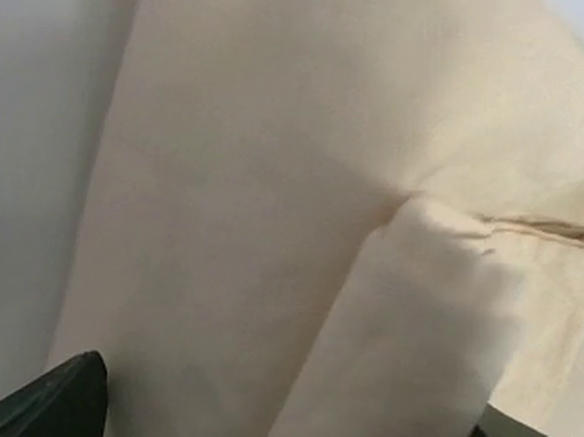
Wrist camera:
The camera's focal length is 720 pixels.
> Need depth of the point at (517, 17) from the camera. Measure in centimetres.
approximately 13.8 cm
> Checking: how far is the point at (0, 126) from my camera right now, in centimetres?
approximately 14.1 cm
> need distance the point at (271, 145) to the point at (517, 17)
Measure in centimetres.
approximately 5.3 cm
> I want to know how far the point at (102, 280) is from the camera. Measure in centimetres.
approximately 15.0 cm
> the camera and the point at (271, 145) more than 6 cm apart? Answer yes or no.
yes
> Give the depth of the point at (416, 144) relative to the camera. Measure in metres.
approximately 0.125 m
